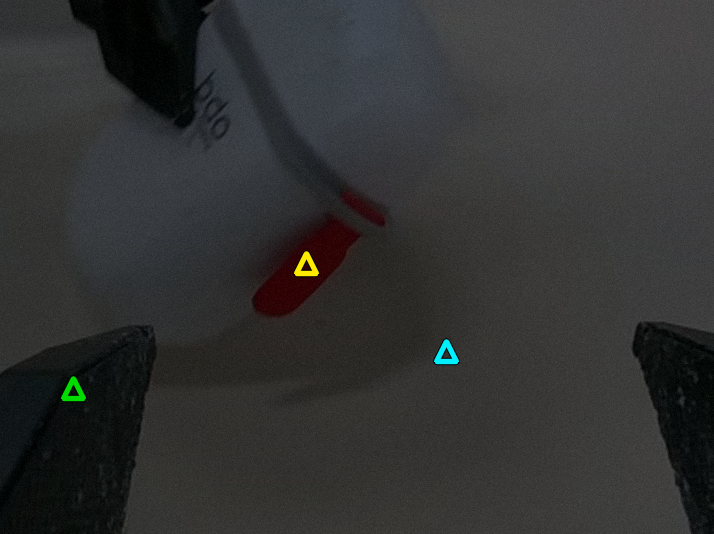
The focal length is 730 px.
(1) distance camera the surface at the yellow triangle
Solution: Estimated at 172 millimetres.
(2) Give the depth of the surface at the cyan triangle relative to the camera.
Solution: Close to 198 millimetres.
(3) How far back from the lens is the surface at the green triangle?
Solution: Its depth is about 71 millimetres.
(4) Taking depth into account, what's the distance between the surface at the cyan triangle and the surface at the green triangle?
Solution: About 138 millimetres, straight-line.
